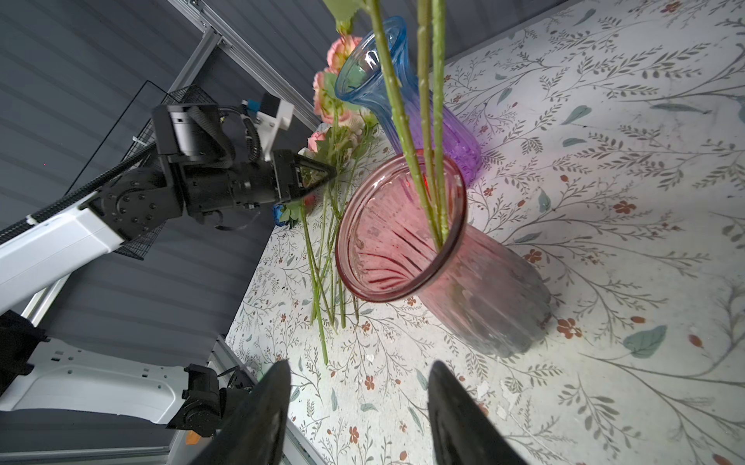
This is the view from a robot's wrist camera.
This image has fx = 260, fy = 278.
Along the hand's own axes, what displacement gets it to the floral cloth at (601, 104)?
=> Right: 29.6 cm, up: 7.0 cm and forward: 27.7 cm.
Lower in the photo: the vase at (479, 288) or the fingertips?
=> The fingertips.
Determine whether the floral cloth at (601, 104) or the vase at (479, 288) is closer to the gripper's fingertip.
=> The vase.
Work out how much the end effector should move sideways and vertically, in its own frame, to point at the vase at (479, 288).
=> Right: 9.1 cm and down: 3.7 cm.
